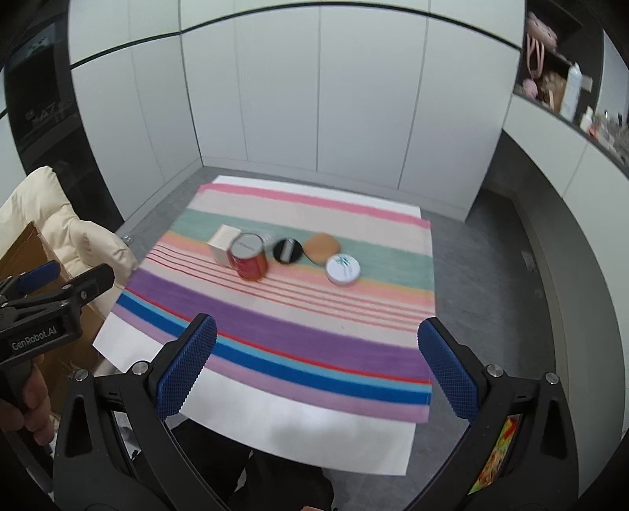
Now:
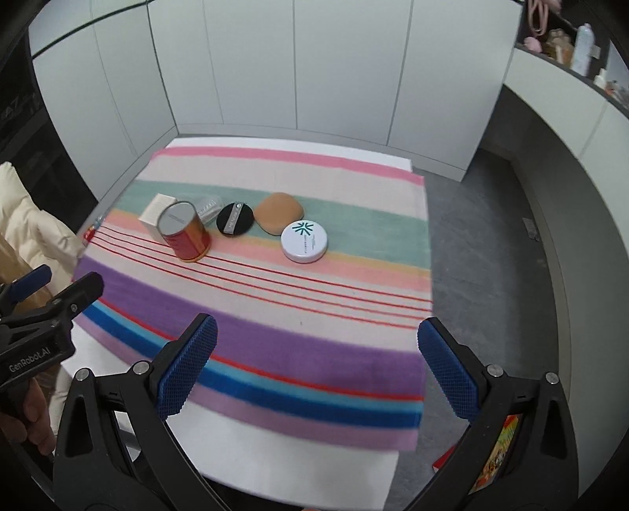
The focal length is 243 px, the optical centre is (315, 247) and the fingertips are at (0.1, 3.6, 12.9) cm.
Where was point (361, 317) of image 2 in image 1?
[385, 324]
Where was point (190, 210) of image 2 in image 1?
[258, 241]
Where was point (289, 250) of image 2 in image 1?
[333, 276]
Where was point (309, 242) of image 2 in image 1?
[347, 271]
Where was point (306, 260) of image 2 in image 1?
[345, 283]
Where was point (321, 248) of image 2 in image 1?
[356, 275]
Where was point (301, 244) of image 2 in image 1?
[342, 272]
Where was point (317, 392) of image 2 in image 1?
[354, 376]
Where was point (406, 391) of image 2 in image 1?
[419, 376]
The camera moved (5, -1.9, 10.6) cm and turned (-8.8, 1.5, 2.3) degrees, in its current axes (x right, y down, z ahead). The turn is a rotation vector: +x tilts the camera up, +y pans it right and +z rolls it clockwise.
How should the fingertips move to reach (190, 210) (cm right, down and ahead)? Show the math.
Match in image 1: (258, 241)
Lens distortion: too large to triangulate
Depth ≈ 26.3 cm
Right of the camera ≈ -15.2 cm
Down from the camera ≈ -4.5 cm
From the fingertips = (right, down, depth) - fingertips = (-15.2, -4.5, 26.3) - (0.1, 3.6, 12.9) = (-15.3, -8.1, 13.4) cm
Between the fingers? no
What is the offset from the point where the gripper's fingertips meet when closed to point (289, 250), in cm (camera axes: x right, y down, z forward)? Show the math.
Match in image 1: (333, 276)
Lens distortion: small
Corrected for the turn = (333, 276) rotated by (8.8, -1.5, -2.3) degrees = (327, 238)
Disparity in x = 327 - 289 = 38 px
Pixels from centre = 327 - 315 = 12 px
Depth = (focal length * move right - pixels from centre * move ahead) / disparity = (243 * 5 - 12 * 10.6) / 38 = (1215 - 127.2) / 38 = 1087.8 / 38 = 28.6 cm
Right of the camera = (x - centre x) * depth / focal length = (289 - 315) * 28.6 / 243 = -3.1 cm
Down from the camera = (y - centre y) * depth / focal length = (250 - 247) * 28.6 / 243 = 0.4 cm
From the fingertips = (right, down, depth) - fingertips = (-3.1, 0.4, 28.6) - (0.1, 3.6, 12.9) = (-3.2, -3.2, 15.7) cm
Between the fingers? no
